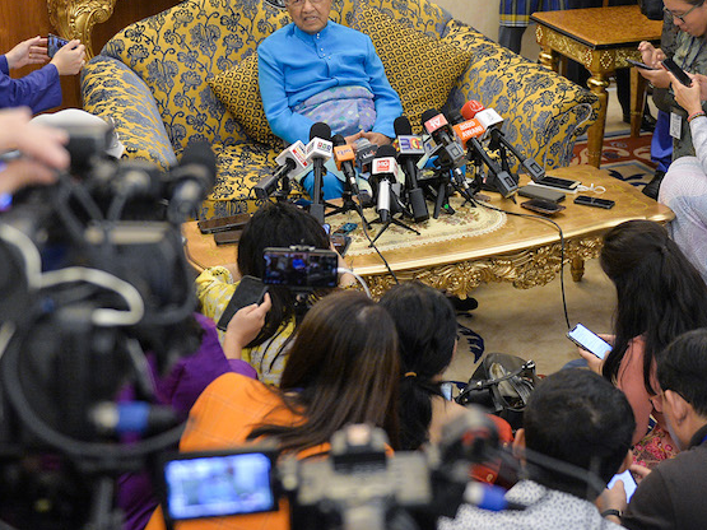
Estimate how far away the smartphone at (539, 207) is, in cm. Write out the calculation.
Edge pixels: (522, 202), (561, 211)
True size parallel to the image plane ≈ 12.5 cm
Size in pixels = √((561 - 522)² + (211 - 202)²) = 40 px
Focal length ≈ 1060 px
Depth = focal length × true size / size in pixels = 1060 × 12.5 / 40 = 331.2 cm
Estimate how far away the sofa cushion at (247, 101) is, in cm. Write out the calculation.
Edge pixels: (249, 56), (279, 149)
True size parallel to the image plane ≈ 36.6 cm
Size in pixels = √((279 - 249)² + (149 - 56)²) = 98 px
Depth = focal length × true size / size in pixels = 1060 × 36.6 / 98 = 395.9 cm
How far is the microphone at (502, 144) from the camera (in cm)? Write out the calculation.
Edge pixels: (463, 104), (544, 176)
True size parallel to the image plane ≈ 33.2 cm
Size in pixels = √((544 - 463)² + (176 - 104)²) = 108 px
Depth = focal length × true size / size in pixels = 1060 × 33.2 / 108 = 325.9 cm
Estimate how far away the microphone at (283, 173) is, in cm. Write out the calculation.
Edge pixels: (254, 191), (306, 153)
True size parallel to the image plane ≈ 17.7 cm
Size in pixels = √((306 - 254)² + (191 - 153)²) = 64 px
Depth = focal length × true size / size in pixels = 1060 × 17.7 / 64 = 293.2 cm
